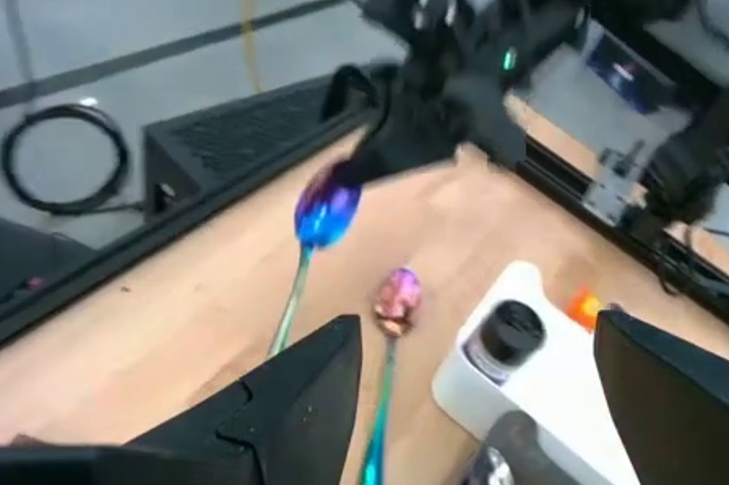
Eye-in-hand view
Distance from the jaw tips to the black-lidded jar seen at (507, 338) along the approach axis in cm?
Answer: Around 23.3cm.
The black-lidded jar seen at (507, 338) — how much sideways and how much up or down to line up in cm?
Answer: 4.7cm right, then 14.1cm down.
